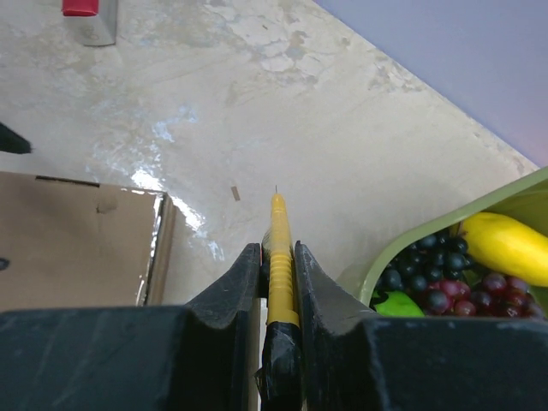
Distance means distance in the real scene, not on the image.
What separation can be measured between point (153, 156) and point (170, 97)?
0.080 meters

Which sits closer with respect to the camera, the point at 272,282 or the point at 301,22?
the point at 272,282

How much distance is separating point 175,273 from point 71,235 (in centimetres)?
11.1

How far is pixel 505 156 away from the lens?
458mm

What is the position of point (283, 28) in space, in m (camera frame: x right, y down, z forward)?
(0.004, -0.250, 0.459)

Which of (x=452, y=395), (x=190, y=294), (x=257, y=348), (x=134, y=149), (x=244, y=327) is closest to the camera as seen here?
(x=452, y=395)

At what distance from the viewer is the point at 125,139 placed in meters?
0.400

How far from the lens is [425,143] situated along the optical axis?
0.446 meters

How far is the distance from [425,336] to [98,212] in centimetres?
34.1

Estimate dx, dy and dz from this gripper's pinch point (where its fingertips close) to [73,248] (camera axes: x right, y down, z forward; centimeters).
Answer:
(-19.0, 1.7, 15.9)

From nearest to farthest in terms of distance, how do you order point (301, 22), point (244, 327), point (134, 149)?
point (244, 327)
point (134, 149)
point (301, 22)

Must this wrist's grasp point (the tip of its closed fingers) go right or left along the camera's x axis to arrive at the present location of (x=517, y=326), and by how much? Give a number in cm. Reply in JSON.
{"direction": "right", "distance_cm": 2.6}

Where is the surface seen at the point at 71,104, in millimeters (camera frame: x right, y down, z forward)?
(-252, -128, 401)

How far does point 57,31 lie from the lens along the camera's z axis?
419mm

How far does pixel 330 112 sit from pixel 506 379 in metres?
0.436

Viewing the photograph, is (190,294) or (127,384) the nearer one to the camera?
(127,384)

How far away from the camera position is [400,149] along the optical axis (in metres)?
0.440

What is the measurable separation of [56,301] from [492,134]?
554 millimetres

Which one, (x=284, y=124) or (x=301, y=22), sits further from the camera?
(x=301, y=22)

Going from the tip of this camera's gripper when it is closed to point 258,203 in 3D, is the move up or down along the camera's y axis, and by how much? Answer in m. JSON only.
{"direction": "up", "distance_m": 0.027}

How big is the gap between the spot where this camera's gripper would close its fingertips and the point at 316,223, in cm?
26.0

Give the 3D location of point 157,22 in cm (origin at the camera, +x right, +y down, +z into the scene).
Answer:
(-16.2, -24.7, 43.8)

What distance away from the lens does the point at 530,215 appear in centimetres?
34.2

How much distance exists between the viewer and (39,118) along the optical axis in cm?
39.3

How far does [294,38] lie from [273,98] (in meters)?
0.097

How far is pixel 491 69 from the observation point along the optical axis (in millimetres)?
396

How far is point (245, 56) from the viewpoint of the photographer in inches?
17.42
